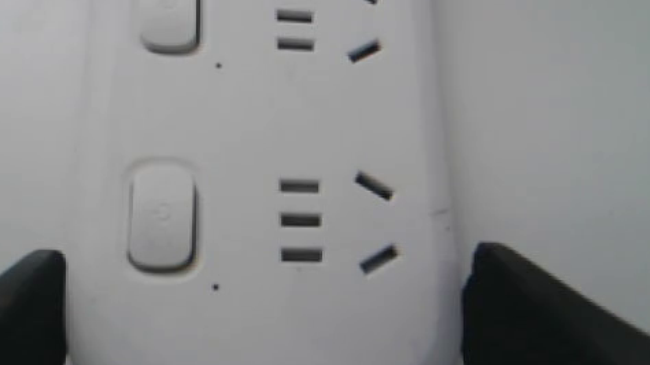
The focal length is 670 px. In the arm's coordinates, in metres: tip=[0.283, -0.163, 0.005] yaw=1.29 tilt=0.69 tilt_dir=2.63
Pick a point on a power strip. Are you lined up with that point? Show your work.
Power strip: pixel (261, 260)
Spot straight below the gripper: (270, 323)
Offset right in the picture ≈ -0.002 m
Offset up in the picture ≈ 0.010 m
Picture right, in the arm's axes = (cos(yaw), sin(yaw)) = (cos(1.29), sin(1.29)) = (0.277, 0.961)
Picture up, in the arm's axes = (-sin(yaw), cos(yaw)) = (-0.961, 0.277)
Move = offset right × picture right + offset up × picture up = -0.002 × (0.277, 0.961) + 0.010 × (-0.961, 0.277) = (-0.010, 0.001) m
New position = tip + move = (0.283, -0.163) + (-0.010, 0.001) = (0.273, -0.162) m
Distance to move = √((-0.010)² + 0.001²) = 0.010 m
Lined up (within 0.02 m)? 0.010 < 0.02, so yes
